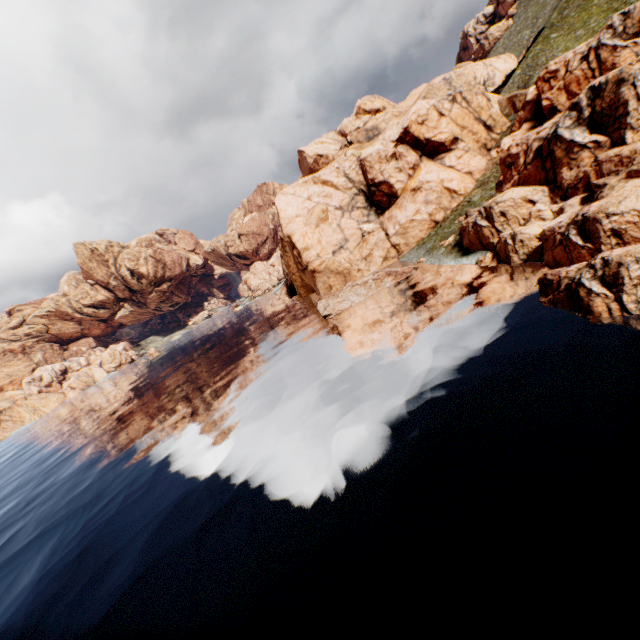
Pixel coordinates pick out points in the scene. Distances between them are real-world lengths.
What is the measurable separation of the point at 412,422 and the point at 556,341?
7507 millimetres

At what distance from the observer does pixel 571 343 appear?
1388cm

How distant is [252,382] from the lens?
30188 mm

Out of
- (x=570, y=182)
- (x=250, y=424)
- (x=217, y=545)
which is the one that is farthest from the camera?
(x=570, y=182)

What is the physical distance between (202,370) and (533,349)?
41768 millimetres

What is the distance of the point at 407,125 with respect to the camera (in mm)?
53375

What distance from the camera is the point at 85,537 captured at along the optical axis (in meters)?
19.0

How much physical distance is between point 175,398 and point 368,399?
2990cm

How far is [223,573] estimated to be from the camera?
11.8m

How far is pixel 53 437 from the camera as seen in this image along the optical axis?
55.9 metres

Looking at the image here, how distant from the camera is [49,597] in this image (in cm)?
1545

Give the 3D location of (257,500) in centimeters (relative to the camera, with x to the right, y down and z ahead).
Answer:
(-284, 821, 1455)

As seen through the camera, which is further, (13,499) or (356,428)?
(13,499)

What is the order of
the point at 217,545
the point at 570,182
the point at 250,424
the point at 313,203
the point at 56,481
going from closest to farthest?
the point at 217,545
the point at 250,424
the point at 570,182
the point at 56,481
the point at 313,203

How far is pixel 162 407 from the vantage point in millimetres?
38094

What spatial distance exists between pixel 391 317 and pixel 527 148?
19.9 m

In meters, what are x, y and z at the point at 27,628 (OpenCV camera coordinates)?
(-12.98, 13.69, 14.20)

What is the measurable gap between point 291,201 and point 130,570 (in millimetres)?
55706

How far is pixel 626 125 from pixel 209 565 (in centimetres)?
3389

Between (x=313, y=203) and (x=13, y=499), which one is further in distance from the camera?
(x=313, y=203)

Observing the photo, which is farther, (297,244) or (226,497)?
(297,244)

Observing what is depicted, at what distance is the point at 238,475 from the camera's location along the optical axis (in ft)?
56.1

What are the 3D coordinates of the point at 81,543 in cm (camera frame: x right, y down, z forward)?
(-1387, 1300, 1861)
